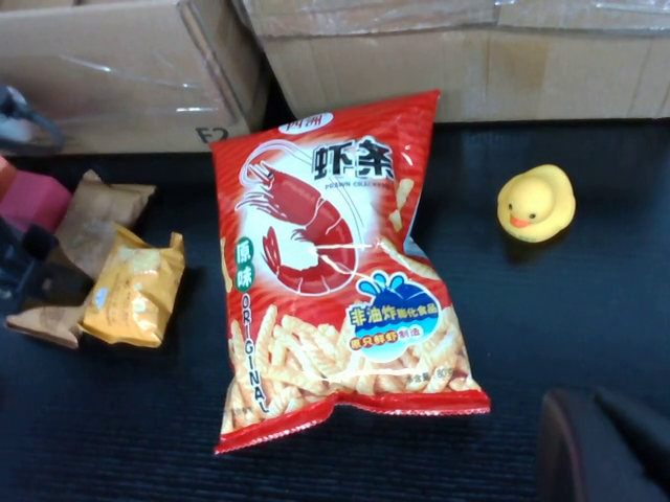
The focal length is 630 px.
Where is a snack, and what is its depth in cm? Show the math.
Location: (129, 311)
Edges: (118, 342), (150, 246)
Size in the image = √((150 − 118)² + (342 − 246)²) = 101 px
Actual size ≈ 6.9 cm
Depth = focal length × actual size ÷ size in the image = 630 × 6.9 ÷ 101 = 43.0 cm
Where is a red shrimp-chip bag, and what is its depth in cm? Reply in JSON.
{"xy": [340, 318], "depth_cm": 35.5}
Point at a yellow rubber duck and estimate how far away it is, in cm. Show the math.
Location: (536, 201)
Edges: (501, 222), (572, 189)
Size in the image = √((572 − 501)² + (222 − 189)²) = 78 px
Actual size ≈ 4.9 cm
Depth = focal length × actual size ÷ size in the image = 630 × 4.9 ÷ 78 = 39.6 cm
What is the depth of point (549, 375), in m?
0.382
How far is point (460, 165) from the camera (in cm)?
46.2
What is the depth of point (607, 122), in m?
0.457
